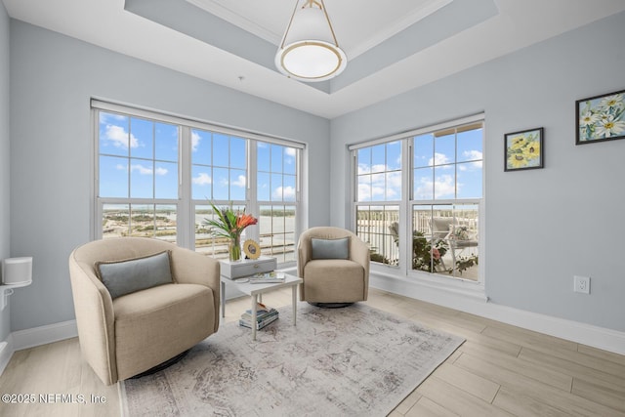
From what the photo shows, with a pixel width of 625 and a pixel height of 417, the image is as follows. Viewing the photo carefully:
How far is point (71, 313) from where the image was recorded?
240cm

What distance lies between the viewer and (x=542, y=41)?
245cm

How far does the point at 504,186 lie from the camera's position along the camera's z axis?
8.84ft

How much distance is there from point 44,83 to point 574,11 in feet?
13.9

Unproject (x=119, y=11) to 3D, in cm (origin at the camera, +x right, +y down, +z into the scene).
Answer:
(-147, -150, 209)

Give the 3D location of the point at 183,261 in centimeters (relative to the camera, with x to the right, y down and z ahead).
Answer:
(-109, 44, 231)

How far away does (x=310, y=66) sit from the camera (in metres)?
1.94

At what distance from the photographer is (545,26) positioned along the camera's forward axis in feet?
7.44

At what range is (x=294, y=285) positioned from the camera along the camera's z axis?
254 cm

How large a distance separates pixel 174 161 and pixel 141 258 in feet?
4.28

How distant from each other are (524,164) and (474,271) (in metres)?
1.21

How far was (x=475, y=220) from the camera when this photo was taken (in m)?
3.01

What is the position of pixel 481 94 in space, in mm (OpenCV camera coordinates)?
(1746, -1177, 2826)

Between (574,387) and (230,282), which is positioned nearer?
(574,387)

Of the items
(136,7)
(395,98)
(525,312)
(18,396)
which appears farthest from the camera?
(395,98)

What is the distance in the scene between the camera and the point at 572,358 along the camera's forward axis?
202cm

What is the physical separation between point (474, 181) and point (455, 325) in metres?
1.53

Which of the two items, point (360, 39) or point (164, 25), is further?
point (360, 39)

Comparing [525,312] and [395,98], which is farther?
[395,98]

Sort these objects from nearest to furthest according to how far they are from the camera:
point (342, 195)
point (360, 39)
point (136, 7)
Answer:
point (136, 7) → point (360, 39) → point (342, 195)

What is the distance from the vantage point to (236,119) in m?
3.42

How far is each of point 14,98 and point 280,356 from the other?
2894 mm

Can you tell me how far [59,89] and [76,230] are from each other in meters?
1.21
